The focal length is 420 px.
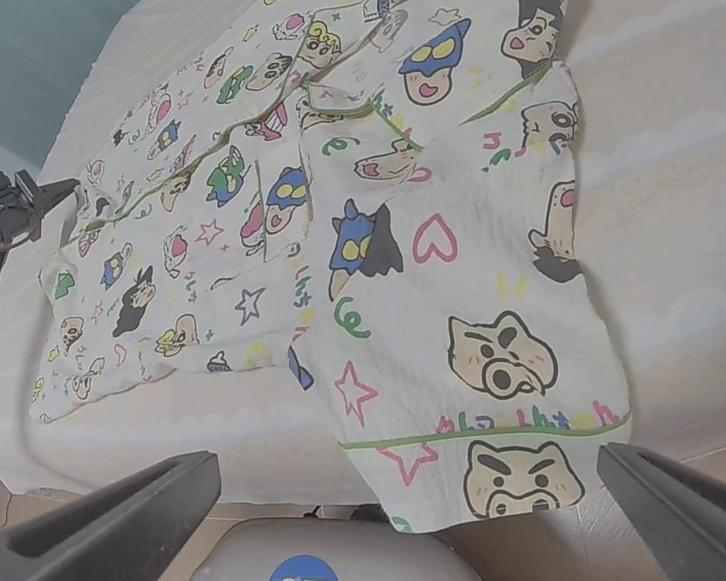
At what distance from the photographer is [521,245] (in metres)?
0.161

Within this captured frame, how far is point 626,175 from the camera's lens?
0.515ft

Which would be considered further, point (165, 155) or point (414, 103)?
point (165, 155)

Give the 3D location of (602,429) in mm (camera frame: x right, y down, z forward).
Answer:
(91, 55, 143)

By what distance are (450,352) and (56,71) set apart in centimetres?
229.3

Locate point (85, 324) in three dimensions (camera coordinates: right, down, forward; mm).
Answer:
(-288, 40, 393)

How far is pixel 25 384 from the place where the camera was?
1.535ft

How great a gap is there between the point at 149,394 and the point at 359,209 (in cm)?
22.2

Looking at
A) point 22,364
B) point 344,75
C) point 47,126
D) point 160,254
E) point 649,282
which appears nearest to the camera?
point 649,282

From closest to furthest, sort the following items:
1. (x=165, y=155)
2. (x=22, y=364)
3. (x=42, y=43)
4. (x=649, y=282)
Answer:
(x=649, y=282) < (x=165, y=155) < (x=22, y=364) < (x=42, y=43)

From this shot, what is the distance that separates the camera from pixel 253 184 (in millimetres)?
299

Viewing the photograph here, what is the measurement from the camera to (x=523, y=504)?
0.516 feet

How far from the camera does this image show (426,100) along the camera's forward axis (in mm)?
220

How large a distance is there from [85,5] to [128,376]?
73.35 inches

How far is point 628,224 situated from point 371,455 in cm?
14.5

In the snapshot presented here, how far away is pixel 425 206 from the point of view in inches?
6.99

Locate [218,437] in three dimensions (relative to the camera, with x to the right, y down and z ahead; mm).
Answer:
(-91, 92, 252)

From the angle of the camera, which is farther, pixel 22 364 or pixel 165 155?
pixel 22 364

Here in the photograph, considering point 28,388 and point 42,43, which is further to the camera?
point 42,43

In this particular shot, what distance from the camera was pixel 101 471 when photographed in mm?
351

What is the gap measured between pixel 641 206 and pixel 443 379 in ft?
0.371

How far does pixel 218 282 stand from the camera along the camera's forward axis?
0.276 metres

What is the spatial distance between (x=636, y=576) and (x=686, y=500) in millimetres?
540
